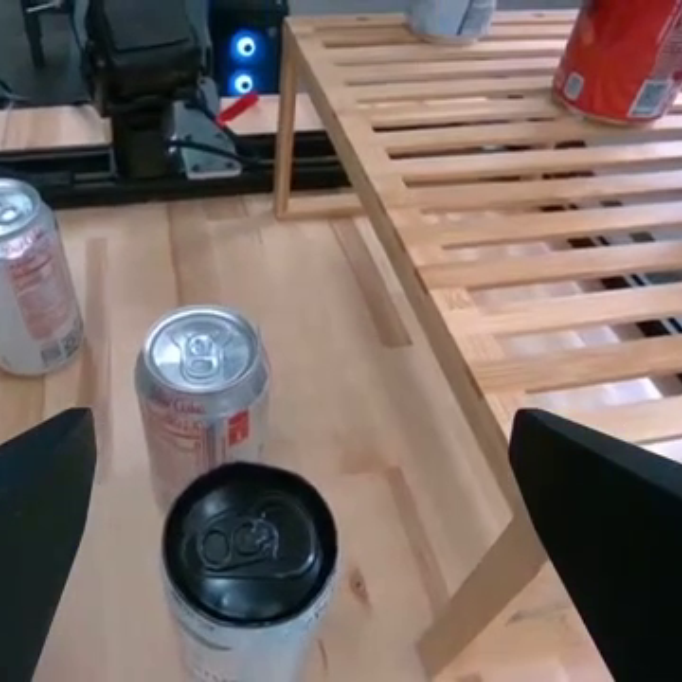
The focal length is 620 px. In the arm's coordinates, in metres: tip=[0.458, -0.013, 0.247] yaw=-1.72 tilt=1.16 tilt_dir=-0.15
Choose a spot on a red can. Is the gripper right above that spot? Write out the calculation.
Red can: at (637, 40)
Spot straight below the gripper: (296, 645)
Gap right in the picture ~ 0.184 m
Gap up in the picture ~ 0.271 m
Picture right, in the arm's axes = (cos(yaw), sin(yaw)) = (cos(-1.72), sin(-1.72)) = (-0.149, -0.989)
Picture up, in the arm's axes = (-sin(yaw), cos(yaw)) = (0.989, -0.149)
Move = gap right * picture right + gap up * picture up = 0.184 * (-0.149, -0.989) + 0.271 * (0.989, -0.149) = (0.241, -0.222) m
New position = tip + move = (0.458, -0.013) + (0.241, -0.222) = (0.699, -0.235) m
Distance to move = sqrt(0.241**2 + (-0.222)**2) = 0.328 m
Lined up (within 0.02 m)? 0.328 >= 0.02, so no
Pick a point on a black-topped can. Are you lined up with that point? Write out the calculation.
Black-topped can: at (251, 529)
Spot straight below the gripper: (296, 645)
Gap right in the picture ~ -0.014 m
Gap up in the picture ~ 0.031 m
Picture right, in the arm's axes = (cos(yaw), sin(yaw)) = (cos(-1.72), sin(-1.72)) = (-0.149, -0.989)
Picture up, in the arm's axes = (-sin(yaw), cos(yaw)) = (0.989, -0.149)
Move = gap right * picture right + gap up * picture up = -0.014 * (-0.149, -0.989) + 0.031 * (0.989, -0.149) = (0.033, 0.009) m
New position = tip + move = (0.458, -0.013) + (0.033, 0.009) = (0.491, -0.004) m
Distance to move = sqrt(0.033**2 + 0.009**2) = 0.034 m
Lined up (within 0.02 m)? 0.034 >= 0.02, so no
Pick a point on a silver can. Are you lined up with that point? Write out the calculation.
Silver can: at (2, 243)
Spot straight below the gripper: (296, 645)
Gap right in the picture ~ -0.155 m
Gap up in the picture ~ 0.216 m
Picture right, in the arm's axes = (cos(yaw), sin(yaw)) = (cos(-1.72), sin(-1.72)) = (-0.149, -0.989)
Picture up, in the arm's axes = (-sin(yaw), cos(yaw)) = (0.989, -0.149)
Move = gap right * picture right + gap up * picture up = -0.155 * (-0.149, -0.989) + 0.216 * (0.989, -0.149) = (0.237, 0.121) m
New position = tip + move = (0.458, -0.013) + (0.237, 0.121) = (0.695, 0.108) m
Distance to move = sqrt(0.237**2 + 0.121**2) = 0.266 m
Lined up (within 0.02 m)? 0.266 >= 0.02, so no
